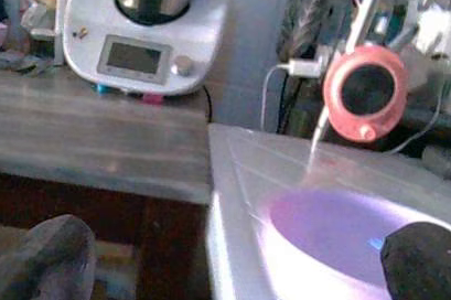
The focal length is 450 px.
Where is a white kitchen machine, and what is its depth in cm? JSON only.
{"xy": [145, 14], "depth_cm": 77.2}
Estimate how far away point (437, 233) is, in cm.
8.8
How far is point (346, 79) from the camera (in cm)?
67.0
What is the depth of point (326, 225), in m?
0.290
